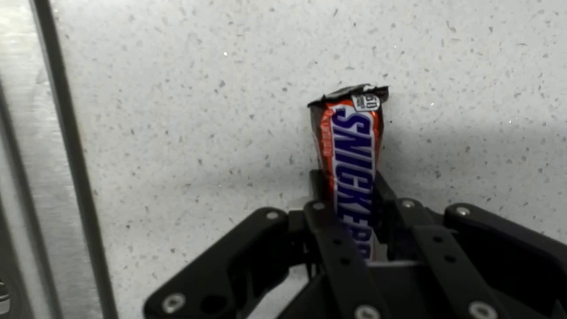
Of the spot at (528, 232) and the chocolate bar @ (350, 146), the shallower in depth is the spot at (528, 232).
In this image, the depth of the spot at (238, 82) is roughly 160 mm.
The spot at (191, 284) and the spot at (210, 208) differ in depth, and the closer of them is the spot at (191, 284).
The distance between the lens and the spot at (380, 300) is 72 mm.
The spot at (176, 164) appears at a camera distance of 169 mm.
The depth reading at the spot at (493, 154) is 176 mm.
